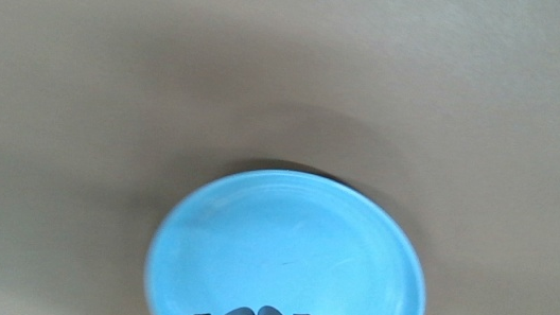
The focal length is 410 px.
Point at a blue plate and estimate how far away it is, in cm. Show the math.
Pixel: (293, 242)
Endpoints: (152, 245), (424, 291)
Span in pixels = sqrt((424 - 152)^2 + (291 - 245)^2) = 276 px
Actual span: about 18.9 cm
Distance = focal length * actual span / span in pixels = 410 * 18.9 / 276 = 28.1 cm
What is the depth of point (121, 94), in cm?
28.0
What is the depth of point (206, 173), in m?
0.291
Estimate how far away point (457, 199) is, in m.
0.274
